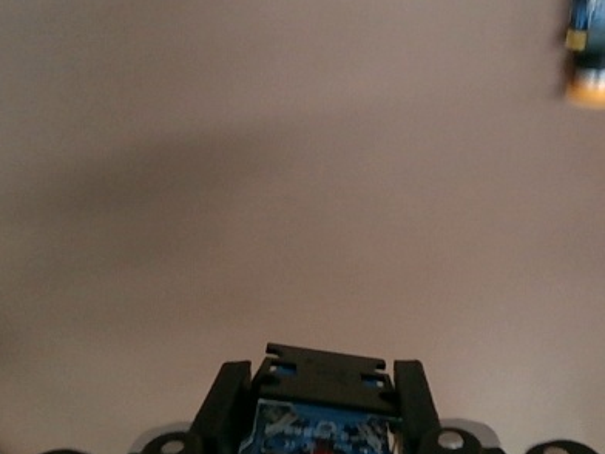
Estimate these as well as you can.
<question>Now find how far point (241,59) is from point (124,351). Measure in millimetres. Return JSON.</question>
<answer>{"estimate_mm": 253}</answer>
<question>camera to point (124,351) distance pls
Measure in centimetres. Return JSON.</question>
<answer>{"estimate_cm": 49.2}</answer>
